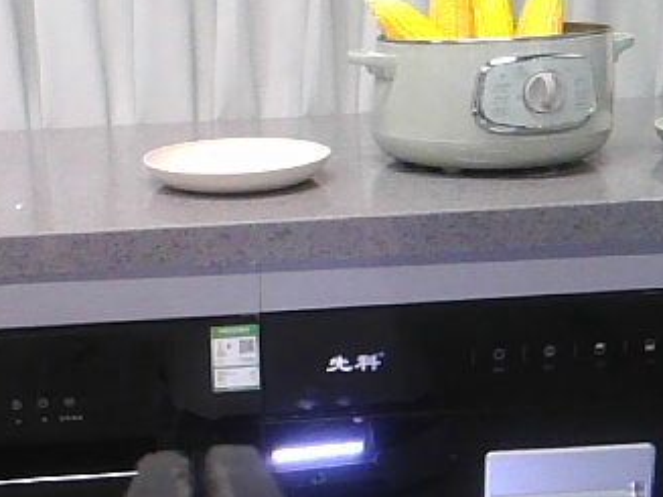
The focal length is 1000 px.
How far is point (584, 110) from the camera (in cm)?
97.1
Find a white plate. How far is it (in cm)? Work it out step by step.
Location: (209, 171)
Opposite edges: (146, 165), (321, 165)
Apparent size = 321 - 146 = 175 px
Actual size: about 18.4 cm
Distance from the camera = focal length * actual size / apparent size = 1000 * 18.4 / 175 = 105.1 cm
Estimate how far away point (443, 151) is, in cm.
99.8
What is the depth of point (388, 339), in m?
0.93
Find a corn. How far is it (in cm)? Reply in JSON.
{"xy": [544, 9], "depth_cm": 109.0}
